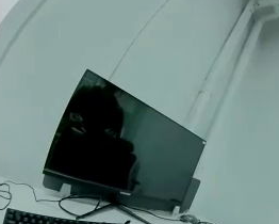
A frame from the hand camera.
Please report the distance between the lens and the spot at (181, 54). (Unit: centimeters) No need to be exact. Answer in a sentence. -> Looking through the camera, the spot at (181, 54) is about 103cm away.
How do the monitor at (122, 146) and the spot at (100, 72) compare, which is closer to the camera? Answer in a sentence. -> Of the monitor at (122, 146) and the spot at (100, 72), the shallower in depth is the monitor at (122, 146).
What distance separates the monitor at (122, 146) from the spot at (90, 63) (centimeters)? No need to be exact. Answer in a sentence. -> Measured point to point, the monitor at (122, 146) and the spot at (90, 63) are 43cm apart.
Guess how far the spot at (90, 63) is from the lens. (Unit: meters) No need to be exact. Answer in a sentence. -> From where the picture was taken, the spot at (90, 63) is about 0.82m away.
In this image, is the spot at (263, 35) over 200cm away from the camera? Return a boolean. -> False
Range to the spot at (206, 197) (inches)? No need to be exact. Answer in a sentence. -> Relative to the camera, the spot at (206, 197) sits at a depth of 38in.
